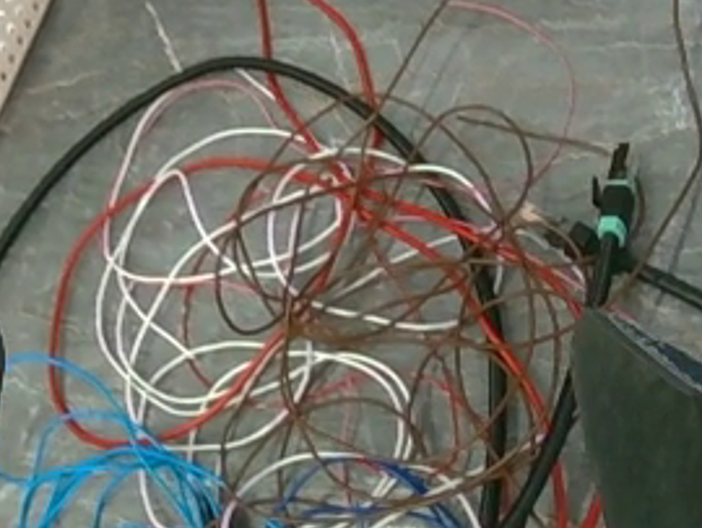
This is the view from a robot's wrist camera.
**Question:** Now find how far the surface at (x=146, y=55) is from the surface at (x=162, y=188).
**Answer:** ~0.082 m

**Question:** What depth does the camera see the surface at (x=323, y=269) at?
**Answer:** ~0.414 m

**Question:** Please give distance of the surface at (x=323, y=269) from the surface at (x=157, y=516).
**Answer:** ~0.118 m

**Question:** Checking: how far is the surface at (x=425, y=61) from the surface at (x=560, y=417)?
**Answer:** ~0.181 m

**Question:** What's the distance from my viewpoint to the surface at (x=157, y=516)?
**Answer:** ~0.406 m

